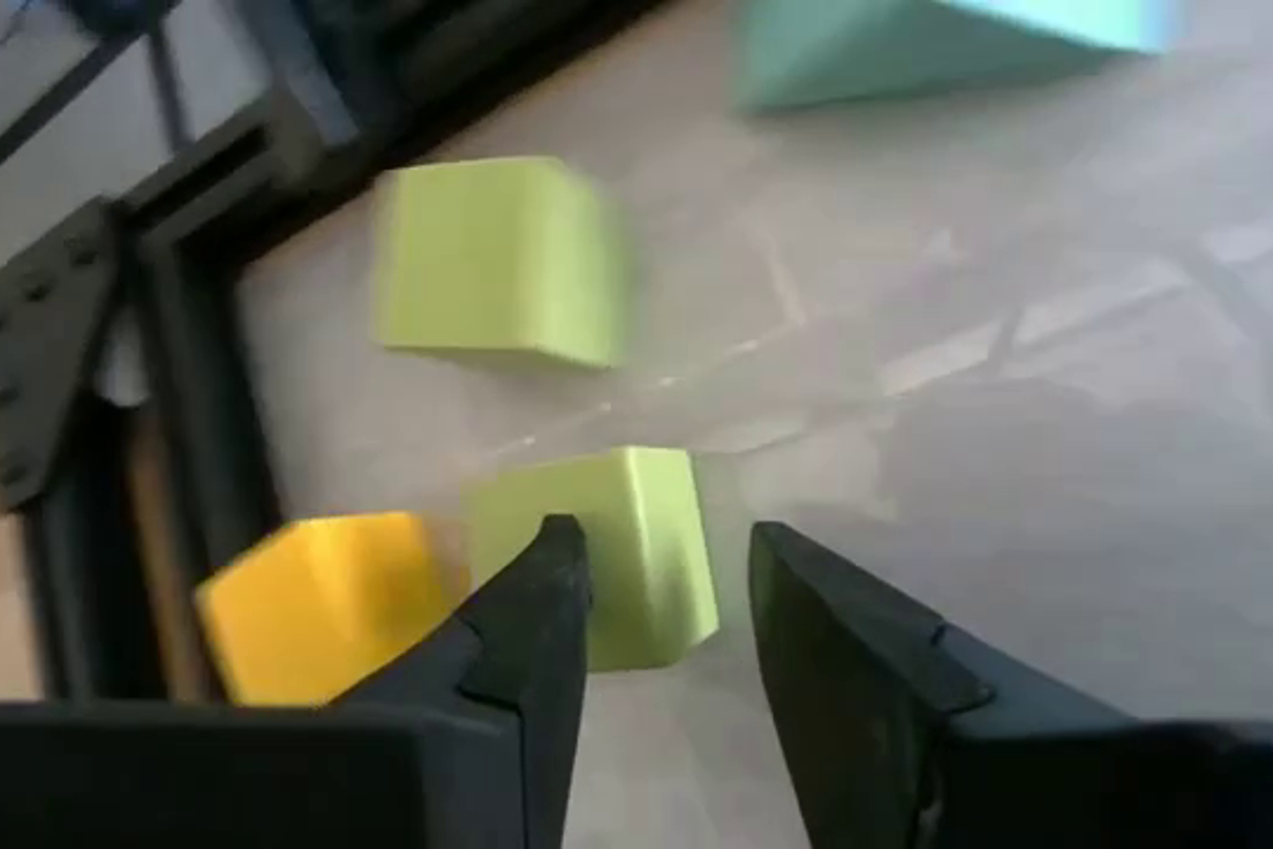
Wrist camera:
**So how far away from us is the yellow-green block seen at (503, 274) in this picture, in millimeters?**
Approximately 108 mm.

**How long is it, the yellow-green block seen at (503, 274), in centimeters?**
Approximately 4.3 cm.

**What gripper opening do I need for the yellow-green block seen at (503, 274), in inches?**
Approximately 1.1 in.

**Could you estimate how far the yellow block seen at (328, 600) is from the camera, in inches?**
Approximately 4.9 in.

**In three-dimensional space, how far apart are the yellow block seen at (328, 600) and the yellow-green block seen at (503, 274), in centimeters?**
Approximately 6.0 cm.

